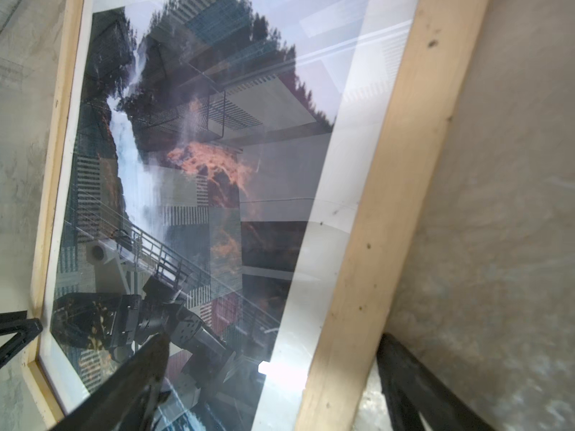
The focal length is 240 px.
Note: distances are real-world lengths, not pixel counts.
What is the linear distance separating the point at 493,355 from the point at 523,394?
13 mm

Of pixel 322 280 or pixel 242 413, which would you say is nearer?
pixel 322 280

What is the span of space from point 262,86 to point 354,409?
14.7 centimetres

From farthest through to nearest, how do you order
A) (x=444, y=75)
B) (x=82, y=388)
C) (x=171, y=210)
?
(x=82, y=388) > (x=171, y=210) > (x=444, y=75)

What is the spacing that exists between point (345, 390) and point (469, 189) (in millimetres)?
88

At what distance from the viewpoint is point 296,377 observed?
12.0 cm

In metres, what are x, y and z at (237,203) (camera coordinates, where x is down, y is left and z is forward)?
(-0.007, 0.029, 0.137)

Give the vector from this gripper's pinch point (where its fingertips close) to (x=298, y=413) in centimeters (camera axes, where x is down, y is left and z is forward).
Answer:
(3.5, -1.2, 1.7)

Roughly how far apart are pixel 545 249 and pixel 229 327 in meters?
0.140

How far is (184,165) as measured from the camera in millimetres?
158

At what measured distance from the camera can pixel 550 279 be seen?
84mm

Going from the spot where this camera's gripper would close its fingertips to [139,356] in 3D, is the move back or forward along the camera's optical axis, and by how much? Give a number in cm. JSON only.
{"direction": "back", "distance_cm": 1.8}

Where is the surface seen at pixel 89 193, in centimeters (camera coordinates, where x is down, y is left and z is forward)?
(-2.0, 19.3, 22.3)

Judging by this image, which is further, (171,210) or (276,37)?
(171,210)

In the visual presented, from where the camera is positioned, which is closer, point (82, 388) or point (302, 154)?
point (302, 154)

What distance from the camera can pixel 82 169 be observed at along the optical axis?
23.0cm

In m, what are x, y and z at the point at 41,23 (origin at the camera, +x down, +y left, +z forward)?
(-0.245, 0.336, 0.306)

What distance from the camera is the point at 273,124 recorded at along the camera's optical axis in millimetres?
126

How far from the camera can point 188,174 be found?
0.156 meters

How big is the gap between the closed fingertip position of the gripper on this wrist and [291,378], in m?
0.039

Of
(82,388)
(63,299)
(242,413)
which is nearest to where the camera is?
(242,413)

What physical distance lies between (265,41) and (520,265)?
0.143 m

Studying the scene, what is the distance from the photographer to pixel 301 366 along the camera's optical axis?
0.391ft

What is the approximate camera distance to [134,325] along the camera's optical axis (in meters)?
0.185

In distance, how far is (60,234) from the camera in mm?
256

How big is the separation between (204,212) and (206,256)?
0.086ft

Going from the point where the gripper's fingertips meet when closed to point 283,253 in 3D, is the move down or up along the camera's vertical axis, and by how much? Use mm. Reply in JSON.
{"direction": "up", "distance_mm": 31}
